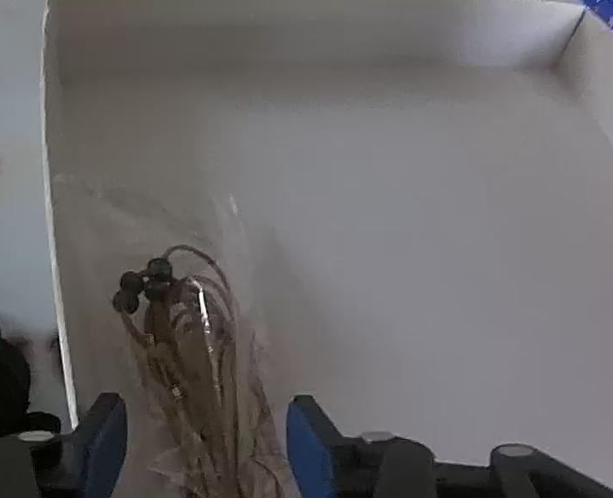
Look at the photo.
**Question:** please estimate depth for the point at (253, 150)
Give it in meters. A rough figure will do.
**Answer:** 0.28 m

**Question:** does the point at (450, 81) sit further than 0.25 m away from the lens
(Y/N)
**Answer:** Y

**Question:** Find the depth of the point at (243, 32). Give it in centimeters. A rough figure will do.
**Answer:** 30 cm

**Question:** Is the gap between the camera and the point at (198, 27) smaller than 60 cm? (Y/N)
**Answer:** Y

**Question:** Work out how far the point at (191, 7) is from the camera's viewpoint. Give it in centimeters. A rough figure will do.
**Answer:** 28 cm

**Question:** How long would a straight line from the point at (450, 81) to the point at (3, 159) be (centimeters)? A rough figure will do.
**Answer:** 24 cm

